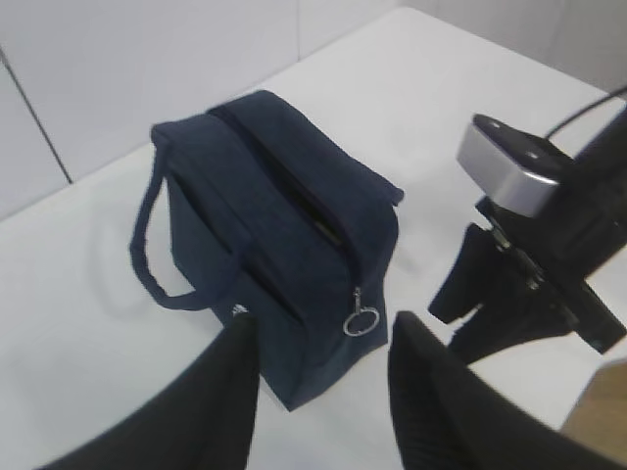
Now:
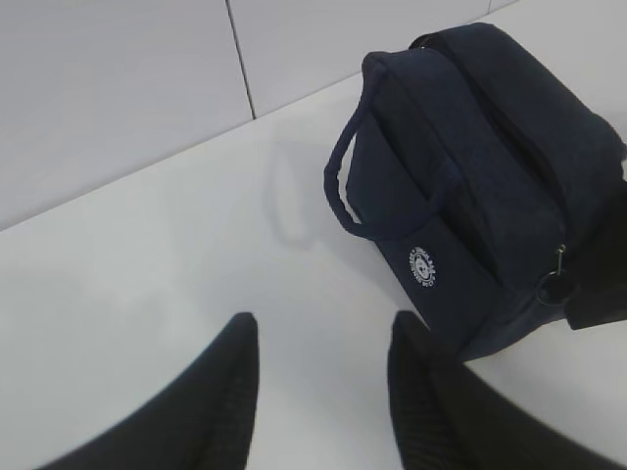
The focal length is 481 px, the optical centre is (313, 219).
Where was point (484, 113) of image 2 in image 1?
[270, 172]
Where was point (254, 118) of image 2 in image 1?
[69, 183]
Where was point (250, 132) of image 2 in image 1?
[63, 201]
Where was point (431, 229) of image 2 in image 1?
[242, 286]
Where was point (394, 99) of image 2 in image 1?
[185, 166]
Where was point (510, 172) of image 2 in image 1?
[296, 227]
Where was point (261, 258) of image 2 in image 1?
[86, 337]
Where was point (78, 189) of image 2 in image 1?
out of view
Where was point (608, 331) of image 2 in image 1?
hidden
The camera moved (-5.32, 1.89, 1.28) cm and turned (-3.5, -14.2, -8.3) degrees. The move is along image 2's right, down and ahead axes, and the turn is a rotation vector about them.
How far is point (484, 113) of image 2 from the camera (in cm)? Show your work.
Same point in image 1: (270, 172)
Lens distortion: small
With the camera's turn undone = (270, 172) rotated by (3.5, 14.2, 8.3) degrees = (399, 144)
Parallax in x = 399 − 484 = -85 px
Pixels from centre = 399 − 313 = 86 px
Depth = (focal length × move right − pixels from centre × move ahead) / parallax = (481 × (-5.32) − 86 × 1.28) / (-85) = (-2558.92 − 110.08) / (-85) = -2669 / (-85) = 31.4 cm
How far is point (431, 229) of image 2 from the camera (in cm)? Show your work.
Same point in image 1: (242, 286)
Lens distortion: small
With the camera's turn undone = (242, 286) rotated by (3.5, 14.2, 8.3) degrees = (355, 254)
Parallax in x = 355 − 431 = -76 px
Pixels from centre = 355 − 313 = 42 px
Depth = (focal length × move right − pixels from centre × move ahead) / parallax = (481 × (-5.32) − 42 × 1.28) / (-76) = (-2558.92 − 53.76) / (-76) = -2612.68 / (-76) = 34.4 cm
